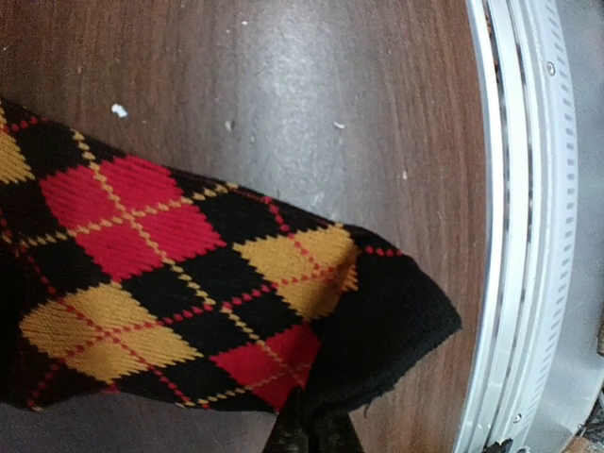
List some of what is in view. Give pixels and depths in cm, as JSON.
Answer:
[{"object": "sock", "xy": [171, 275], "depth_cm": 8.4}, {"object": "metal rail", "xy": [528, 236], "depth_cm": 16.5}]

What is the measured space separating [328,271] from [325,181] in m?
0.030

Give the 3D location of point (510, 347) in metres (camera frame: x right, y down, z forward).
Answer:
(0.137, 0.076, 0.179)

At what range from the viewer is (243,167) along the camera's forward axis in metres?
0.095

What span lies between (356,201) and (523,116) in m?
0.129

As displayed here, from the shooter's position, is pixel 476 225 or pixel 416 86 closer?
pixel 416 86

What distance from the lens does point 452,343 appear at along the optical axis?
0.150 metres

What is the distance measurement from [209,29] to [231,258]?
72 mm

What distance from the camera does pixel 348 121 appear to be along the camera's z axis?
106 millimetres

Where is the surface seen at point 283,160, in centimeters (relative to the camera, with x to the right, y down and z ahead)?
(-0.8, -2.4, 9.9)

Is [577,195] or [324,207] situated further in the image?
[577,195]

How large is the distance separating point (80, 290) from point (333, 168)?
89 mm

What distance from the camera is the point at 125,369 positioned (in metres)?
0.081

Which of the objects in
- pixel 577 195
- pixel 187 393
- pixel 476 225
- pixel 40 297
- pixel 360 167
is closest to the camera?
pixel 40 297

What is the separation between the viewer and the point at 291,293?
100 millimetres

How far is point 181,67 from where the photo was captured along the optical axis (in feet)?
0.268

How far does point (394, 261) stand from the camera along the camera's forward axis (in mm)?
107

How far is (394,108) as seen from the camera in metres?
0.113
